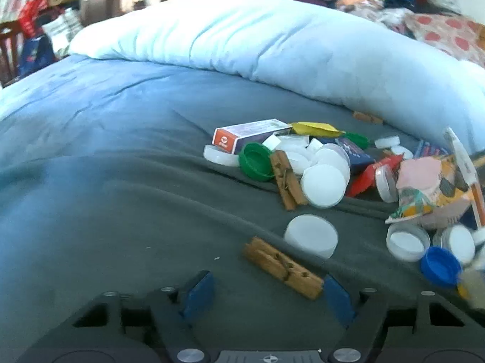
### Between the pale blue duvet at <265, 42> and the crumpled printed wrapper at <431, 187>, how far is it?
About 45 centimetres

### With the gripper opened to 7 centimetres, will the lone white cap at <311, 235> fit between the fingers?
Yes

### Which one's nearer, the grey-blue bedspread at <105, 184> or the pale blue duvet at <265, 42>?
The grey-blue bedspread

